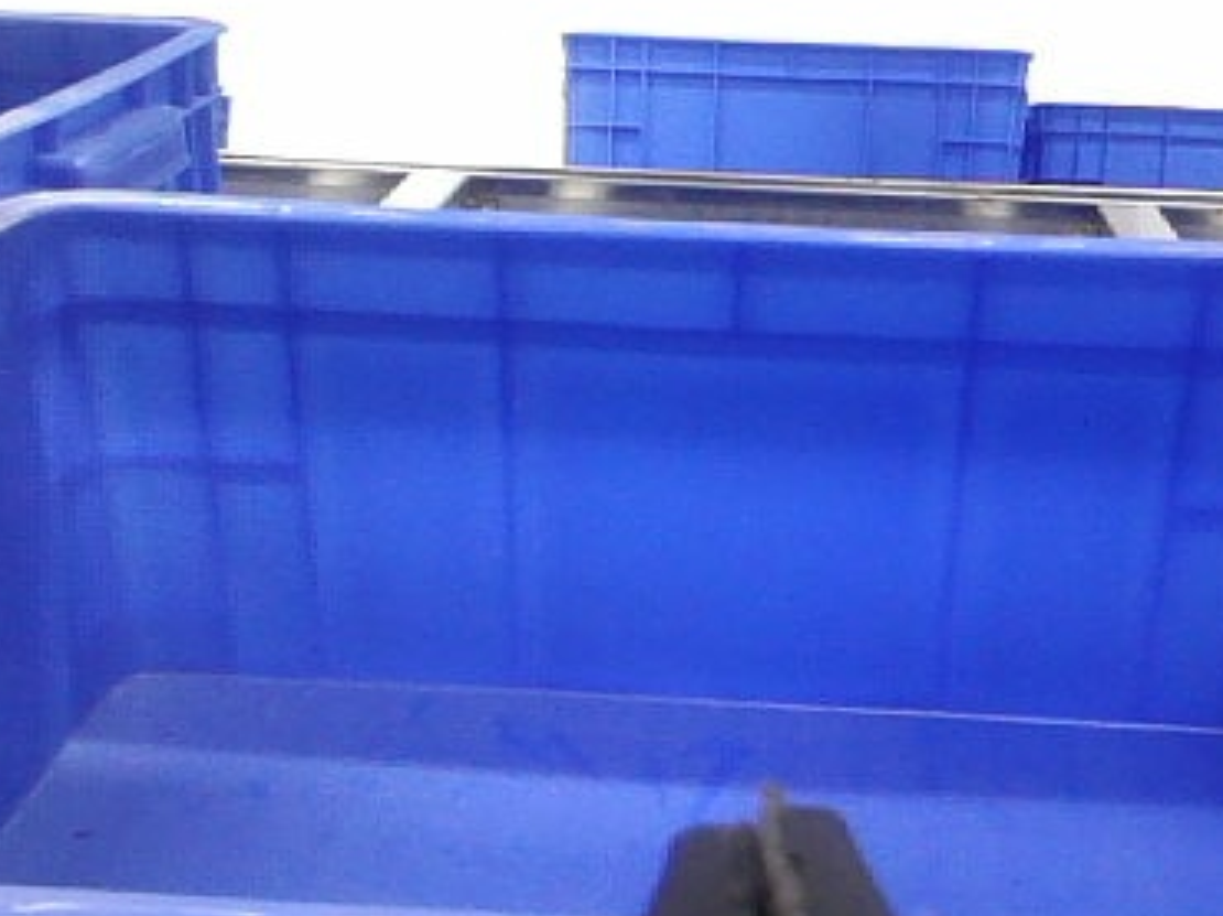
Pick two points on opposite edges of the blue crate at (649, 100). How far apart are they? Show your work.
Real size ~ 42.1 cm
Opposite edges: (567, 99), (1023, 117)
Apparent size = sqrt((1023 - 567)**2 + (117 - 99)**2) = 456 px
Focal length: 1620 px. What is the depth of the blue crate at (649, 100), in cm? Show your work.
Depth = focal length * real size / apparent size = 1620 * 42.1 / 456 = 149.6 cm
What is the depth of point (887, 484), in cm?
49.8
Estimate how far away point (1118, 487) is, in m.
0.495
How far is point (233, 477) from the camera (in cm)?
50.8
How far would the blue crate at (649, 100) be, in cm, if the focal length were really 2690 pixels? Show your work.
Depth = focal length * real size / apparent size = 2690 * 42.1 / 456 = 248.4 cm
